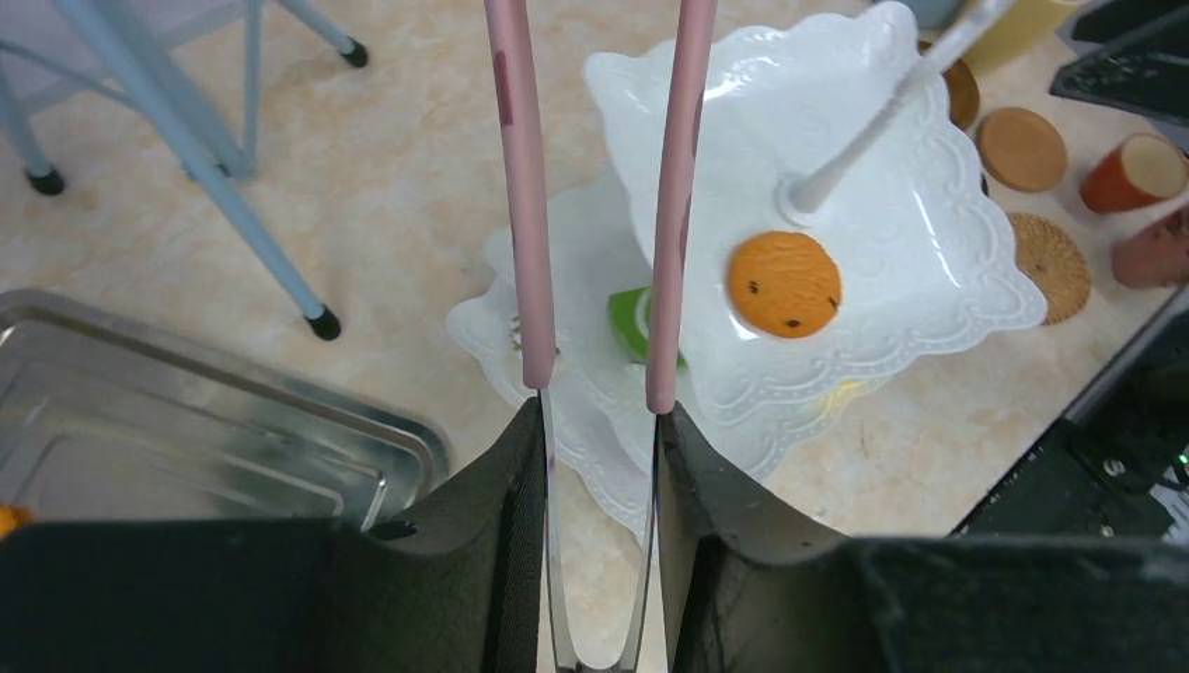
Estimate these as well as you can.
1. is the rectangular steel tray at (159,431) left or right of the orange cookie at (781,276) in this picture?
left
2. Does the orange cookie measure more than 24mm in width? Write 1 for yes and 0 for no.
1
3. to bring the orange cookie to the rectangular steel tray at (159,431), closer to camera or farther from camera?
farther
